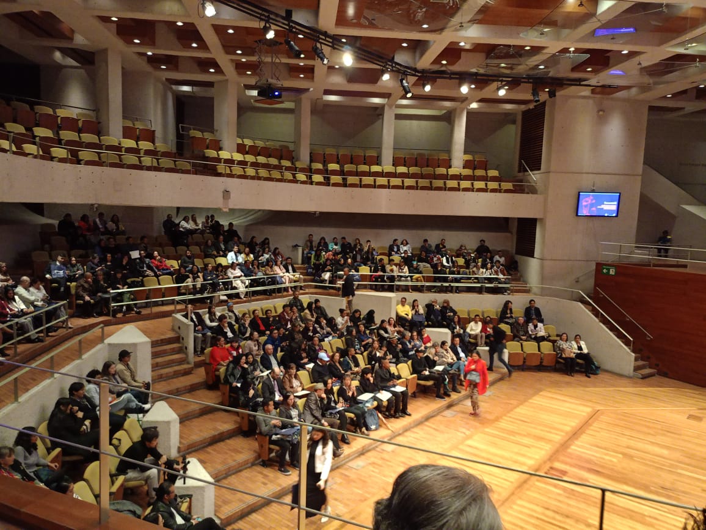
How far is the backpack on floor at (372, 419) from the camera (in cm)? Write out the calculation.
Edges: (371, 408), (371, 430)
Physical span ~ 34.8 cm
Span in pixels = 430 - 408 = 22 px
Focal length ~ 500 px
Distance from the camera = focal length * physical span / span in pixels = 500 * 34.8 / 22 = 790.9 cm
